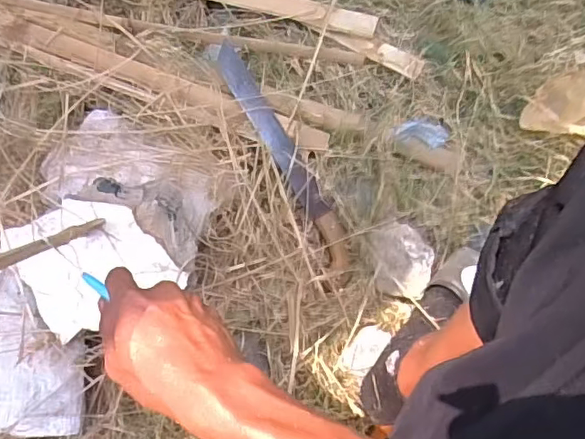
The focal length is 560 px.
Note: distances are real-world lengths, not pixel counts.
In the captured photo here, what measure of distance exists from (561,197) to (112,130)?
0.481 m

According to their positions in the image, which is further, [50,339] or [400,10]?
[400,10]

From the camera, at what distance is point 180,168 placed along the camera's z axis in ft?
1.978

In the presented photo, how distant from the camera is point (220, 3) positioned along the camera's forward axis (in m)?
0.731

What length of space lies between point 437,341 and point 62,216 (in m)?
0.381

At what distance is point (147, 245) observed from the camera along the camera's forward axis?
1.793 ft

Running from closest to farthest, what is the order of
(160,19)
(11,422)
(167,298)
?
(167,298) → (11,422) → (160,19)

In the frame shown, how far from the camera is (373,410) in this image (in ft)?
1.912

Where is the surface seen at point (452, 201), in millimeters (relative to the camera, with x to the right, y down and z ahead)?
(192, -22, 679)

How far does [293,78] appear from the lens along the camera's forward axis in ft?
2.359

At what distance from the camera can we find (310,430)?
0.995 ft

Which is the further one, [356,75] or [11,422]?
[356,75]

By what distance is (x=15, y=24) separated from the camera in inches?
27.33

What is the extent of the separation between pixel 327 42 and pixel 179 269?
362 millimetres

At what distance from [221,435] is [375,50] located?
549 mm

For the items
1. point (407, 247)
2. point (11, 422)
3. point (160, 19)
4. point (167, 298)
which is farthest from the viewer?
point (160, 19)

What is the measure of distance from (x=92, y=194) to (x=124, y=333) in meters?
0.246

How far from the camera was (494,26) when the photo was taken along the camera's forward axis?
2.330 feet

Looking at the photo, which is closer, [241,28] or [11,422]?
[11,422]

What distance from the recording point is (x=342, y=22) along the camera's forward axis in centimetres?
72.2

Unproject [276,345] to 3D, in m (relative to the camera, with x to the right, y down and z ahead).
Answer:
(-0.019, 0.148, 0.651)

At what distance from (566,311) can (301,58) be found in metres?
0.504

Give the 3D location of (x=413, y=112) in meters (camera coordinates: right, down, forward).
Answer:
(0.155, -0.137, 0.720)
